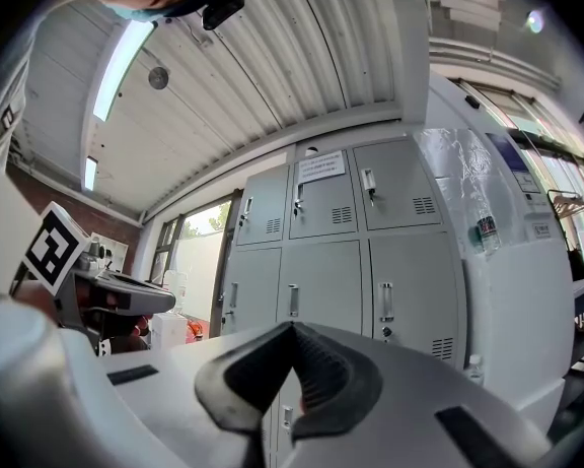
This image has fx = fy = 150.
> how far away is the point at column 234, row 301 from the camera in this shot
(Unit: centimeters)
Looks like 59.2 cm.
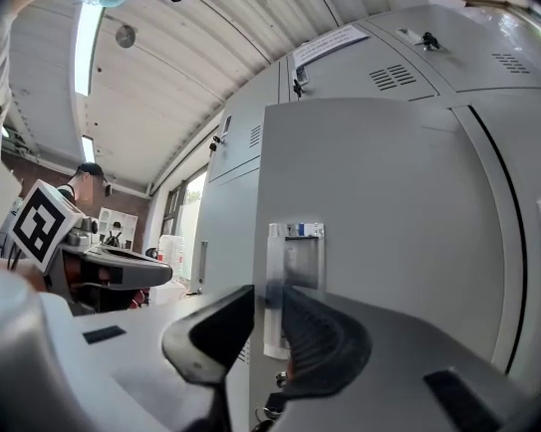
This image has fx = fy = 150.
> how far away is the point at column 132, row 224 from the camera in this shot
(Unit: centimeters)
Looks like 288.7 cm.
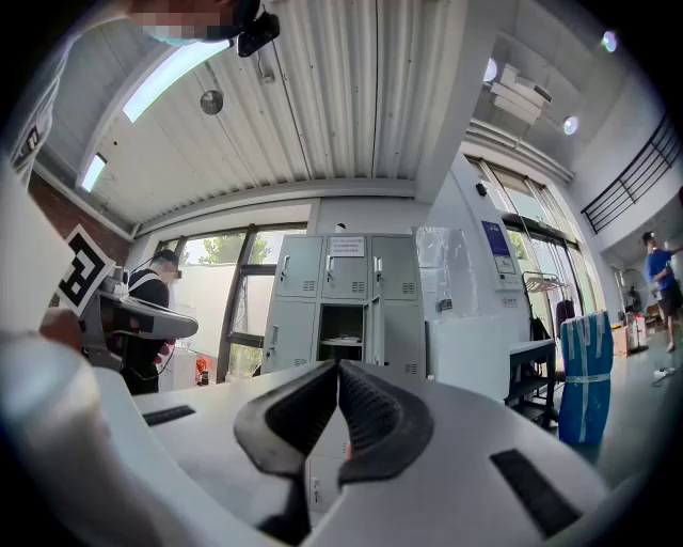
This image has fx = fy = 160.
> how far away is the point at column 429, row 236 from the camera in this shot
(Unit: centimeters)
Looks like 105.2 cm.
